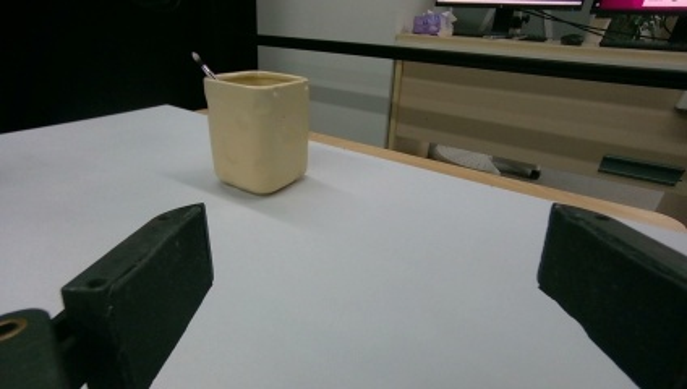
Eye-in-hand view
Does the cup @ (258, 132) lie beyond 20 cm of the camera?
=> yes
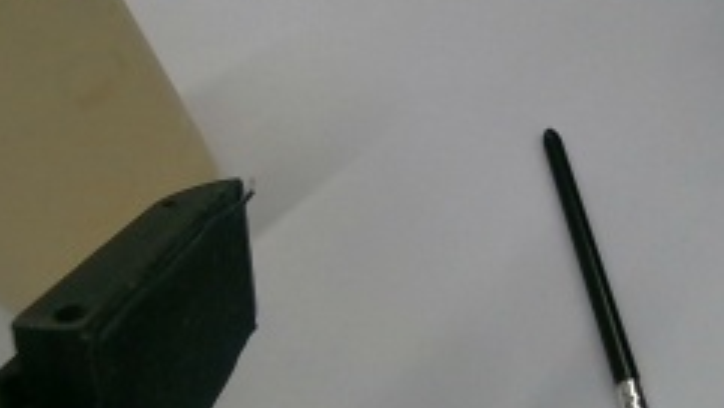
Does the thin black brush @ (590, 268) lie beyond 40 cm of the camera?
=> no
